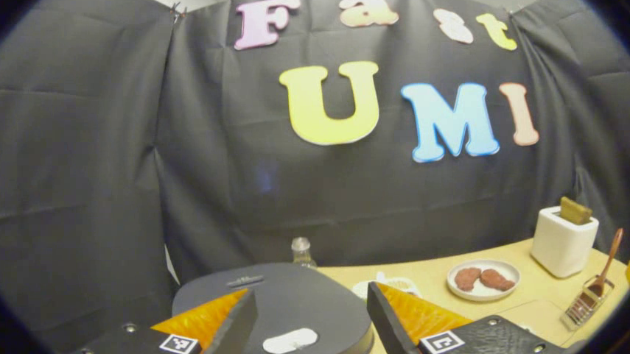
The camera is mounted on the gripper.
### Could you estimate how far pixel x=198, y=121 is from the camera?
0.790 m.

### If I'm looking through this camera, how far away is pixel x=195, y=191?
0.793 m.

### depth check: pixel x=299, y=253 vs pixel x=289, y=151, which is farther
Pixel x=289, y=151.

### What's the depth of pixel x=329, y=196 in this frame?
0.795 m.

